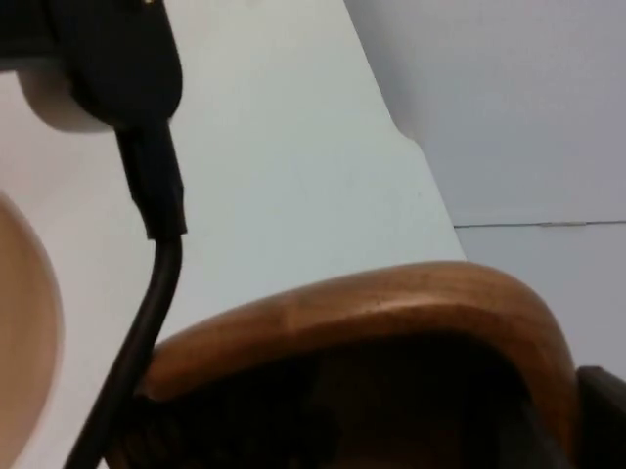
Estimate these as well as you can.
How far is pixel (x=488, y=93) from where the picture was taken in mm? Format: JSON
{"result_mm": 536}
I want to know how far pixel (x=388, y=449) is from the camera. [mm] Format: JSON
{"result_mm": 127}
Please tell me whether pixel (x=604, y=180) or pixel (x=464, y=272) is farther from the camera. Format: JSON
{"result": "pixel (x=604, y=180)"}
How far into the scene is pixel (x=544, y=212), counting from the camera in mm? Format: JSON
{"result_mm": 581}
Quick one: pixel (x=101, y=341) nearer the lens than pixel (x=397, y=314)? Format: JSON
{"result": false}
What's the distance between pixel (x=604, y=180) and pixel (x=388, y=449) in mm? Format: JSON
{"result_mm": 472}
